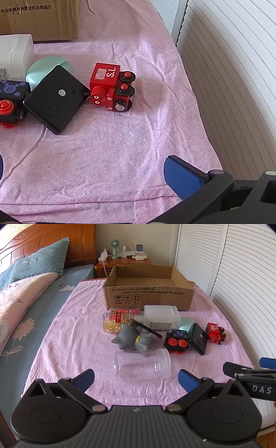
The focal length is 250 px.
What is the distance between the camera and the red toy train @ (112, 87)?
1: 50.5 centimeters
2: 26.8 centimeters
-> 2
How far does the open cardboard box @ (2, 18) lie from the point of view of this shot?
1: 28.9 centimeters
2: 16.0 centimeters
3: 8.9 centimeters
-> 1
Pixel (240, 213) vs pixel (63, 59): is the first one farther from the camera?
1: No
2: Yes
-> 1
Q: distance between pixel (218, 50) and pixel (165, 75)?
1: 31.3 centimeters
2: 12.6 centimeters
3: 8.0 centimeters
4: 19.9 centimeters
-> 1
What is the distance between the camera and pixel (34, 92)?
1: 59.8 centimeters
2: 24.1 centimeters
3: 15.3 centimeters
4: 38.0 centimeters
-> 2
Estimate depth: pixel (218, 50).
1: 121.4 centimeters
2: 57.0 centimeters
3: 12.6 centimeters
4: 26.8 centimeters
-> 2
